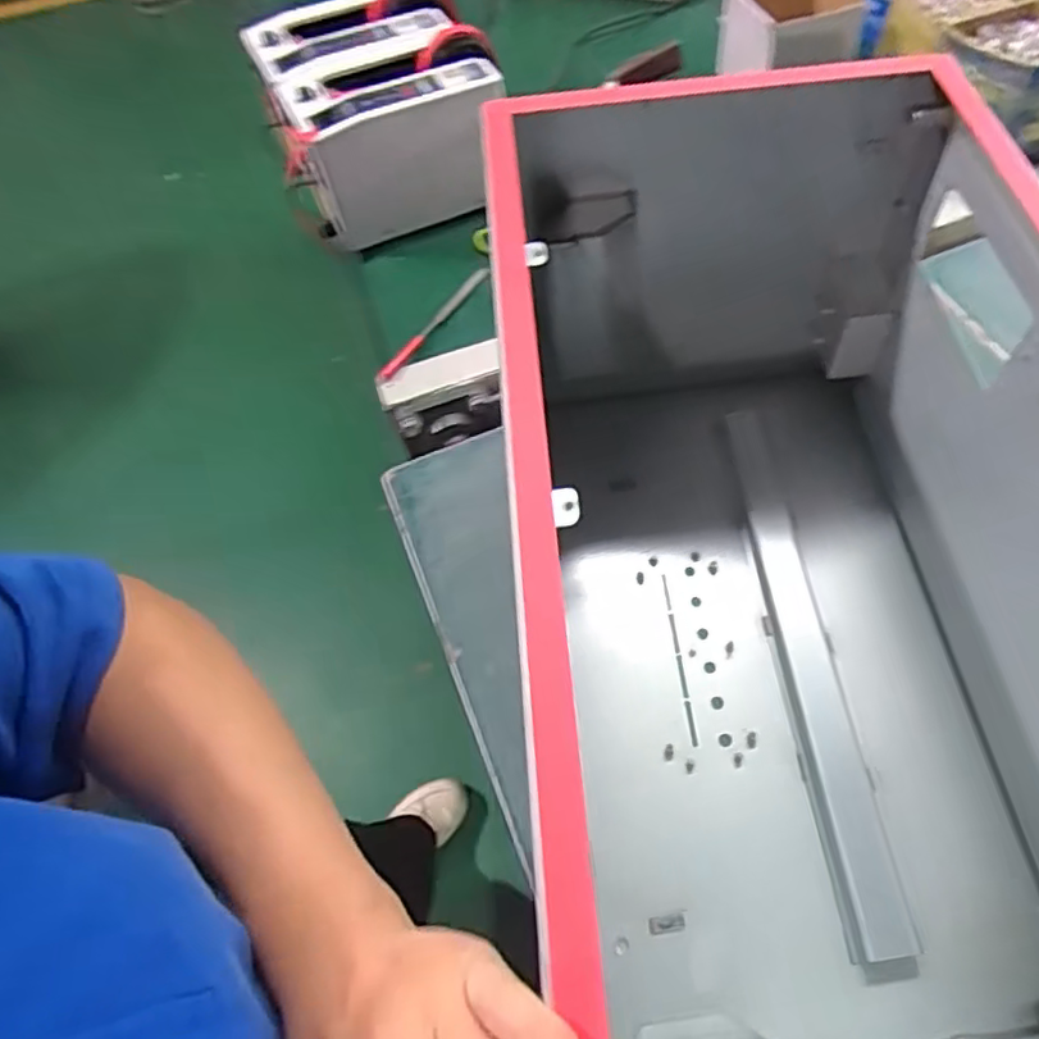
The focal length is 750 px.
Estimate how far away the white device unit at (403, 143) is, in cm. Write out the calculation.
Edge pixels: (301, 167), (506, 95)
Actual size ≈ 23.5 cm
Apparent size = √((506 - 301)² + (167 - 95)²) = 217 px
Depth = focal length · actual size / apparent size = 750 · 23.5 / 217 = 81.2 cm
